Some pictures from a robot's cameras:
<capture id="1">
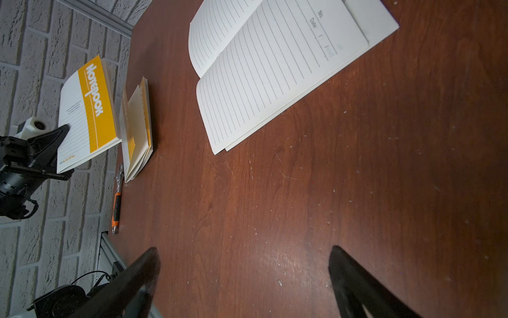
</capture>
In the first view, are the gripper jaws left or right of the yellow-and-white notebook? Right.
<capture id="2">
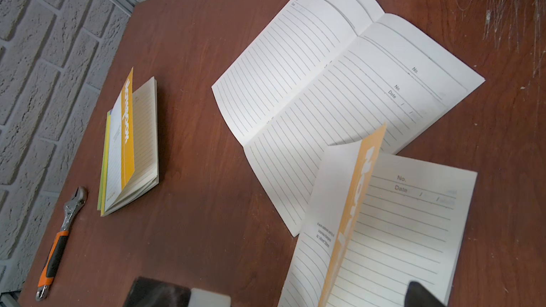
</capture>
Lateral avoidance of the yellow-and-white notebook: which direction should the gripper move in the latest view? Left.
